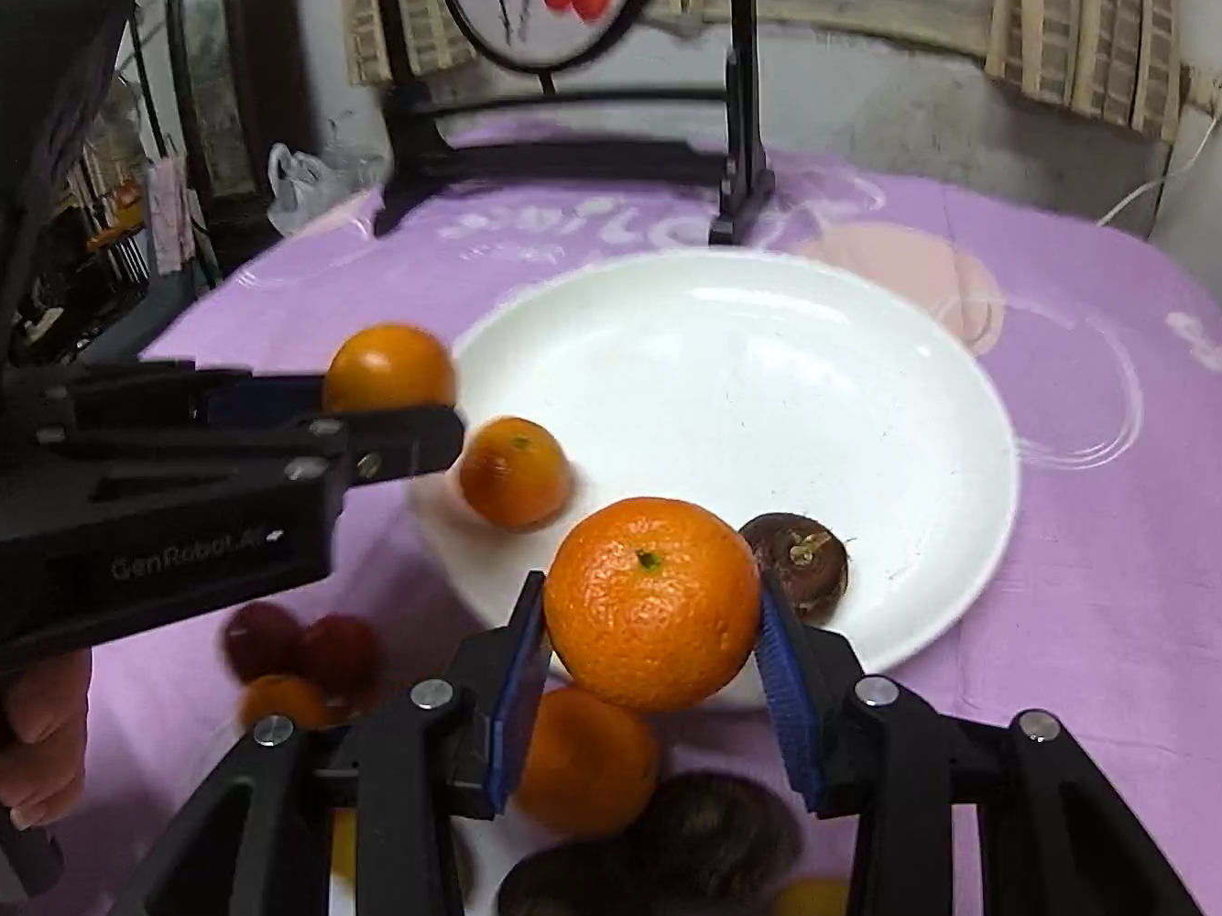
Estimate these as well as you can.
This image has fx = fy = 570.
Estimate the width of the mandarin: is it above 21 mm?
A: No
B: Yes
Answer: B
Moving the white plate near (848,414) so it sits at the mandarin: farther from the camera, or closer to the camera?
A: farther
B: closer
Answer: B
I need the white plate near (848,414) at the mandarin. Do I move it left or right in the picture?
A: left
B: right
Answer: A
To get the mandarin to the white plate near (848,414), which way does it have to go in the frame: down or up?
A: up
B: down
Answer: A
